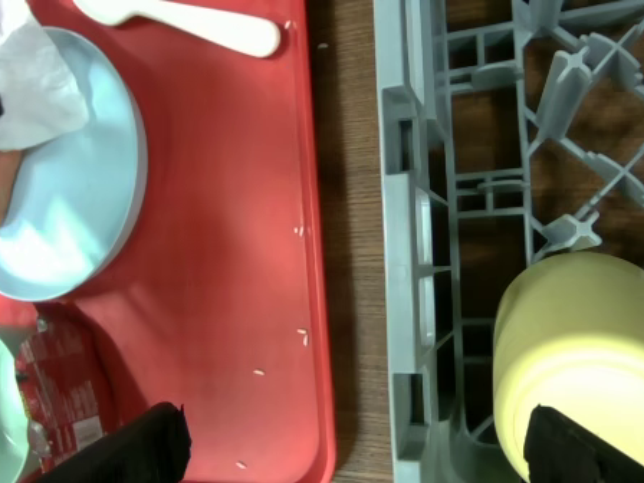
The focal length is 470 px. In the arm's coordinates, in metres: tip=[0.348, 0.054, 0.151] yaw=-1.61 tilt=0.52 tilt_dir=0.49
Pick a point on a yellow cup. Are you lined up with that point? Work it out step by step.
Yellow cup: pixel (603, 375)
Where the gripper would land: (405, 367)
Error right in the image ≈ 0.056 m
Error up in the image ≈ 0.003 m
Image right, in the arm's axes = (cos(yaw), sin(yaw)) = (cos(-1.61), sin(-1.61)) = (-0.039, -0.999)
Image up, in the arm's axes = (-sin(yaw), cos(yaw)) = (0.999, -0.039)
Move = error right · image right + error up · image up = 0.056 · (-0.039, -0.999) + 0.003 · (0.999, -0.039) = (0.001, -0.056) m
Target = tip + move = (0.348, 0.054) + (0.001, -0.056) = (0.349, -0.002) m
Distance to move = √(0.001² + (-0.056)²) = 0.056 m
Lined up (within 0.02 m)? 0.056 ≥ 0.02, so no
